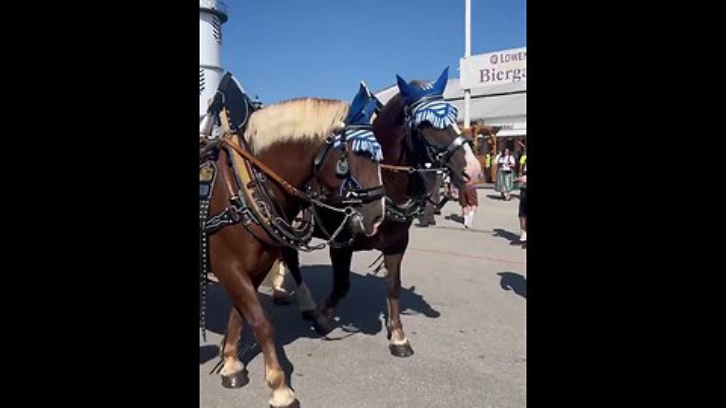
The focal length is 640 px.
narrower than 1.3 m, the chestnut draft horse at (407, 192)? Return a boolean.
True
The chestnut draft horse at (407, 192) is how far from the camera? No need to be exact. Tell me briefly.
Looks like 4.9 m.
